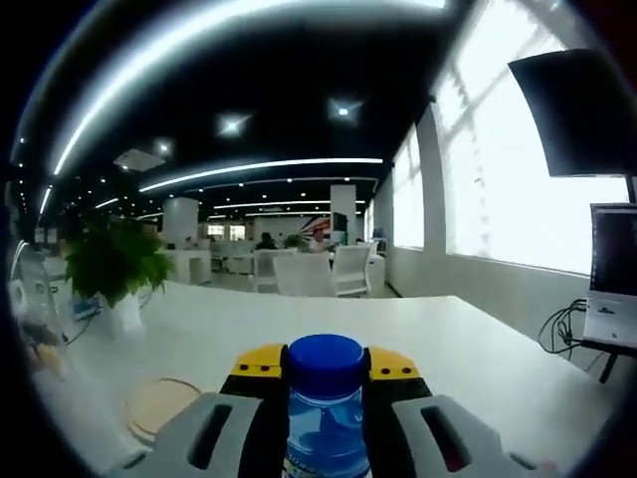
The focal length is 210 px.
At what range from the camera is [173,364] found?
0.998ft

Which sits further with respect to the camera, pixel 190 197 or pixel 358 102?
pixel 190 197

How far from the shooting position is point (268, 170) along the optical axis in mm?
4510

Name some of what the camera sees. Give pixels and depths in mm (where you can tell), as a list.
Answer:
- monitor [612, 269]
- potted plant [109, 269]
- Mizone bottle [323, 443]
- blue cap [324, 360]: 81 mm

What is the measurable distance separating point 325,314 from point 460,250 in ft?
4.60

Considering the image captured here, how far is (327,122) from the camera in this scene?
9.478 feet

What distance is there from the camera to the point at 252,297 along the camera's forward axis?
3.044ft

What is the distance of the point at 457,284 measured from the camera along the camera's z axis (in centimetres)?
148.8

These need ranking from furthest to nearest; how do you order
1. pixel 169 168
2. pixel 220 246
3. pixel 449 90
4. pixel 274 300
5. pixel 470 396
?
pixel 220 246 → pixel 169 168 → pixel 449 90 → pixel 274 300 → pixel 470 396

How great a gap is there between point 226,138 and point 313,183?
8.253 ft

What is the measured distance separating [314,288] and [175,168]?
4075mm

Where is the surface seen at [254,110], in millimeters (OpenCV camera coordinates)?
(-1010, -1884, 2355)

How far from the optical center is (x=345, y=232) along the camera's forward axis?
4.23 m

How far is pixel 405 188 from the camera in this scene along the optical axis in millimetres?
3251

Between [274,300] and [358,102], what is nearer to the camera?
[274,300]

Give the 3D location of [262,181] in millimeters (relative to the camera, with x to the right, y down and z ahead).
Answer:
(-1561, -1545, 4751)

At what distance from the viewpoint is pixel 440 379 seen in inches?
11.78

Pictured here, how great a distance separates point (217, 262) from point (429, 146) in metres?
5.03
